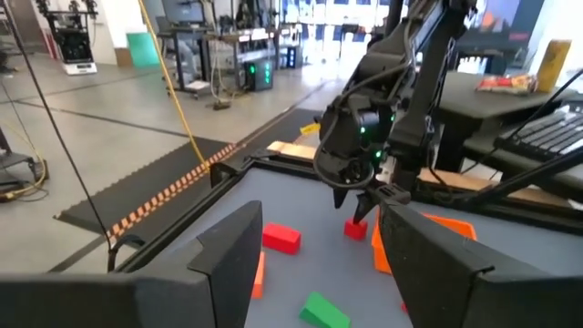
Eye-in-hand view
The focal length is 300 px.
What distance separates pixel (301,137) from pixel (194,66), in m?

Roughly 2.72 m.

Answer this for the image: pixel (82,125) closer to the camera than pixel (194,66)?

Yes.

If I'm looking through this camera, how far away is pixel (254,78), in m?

Roughly 4.58 m.

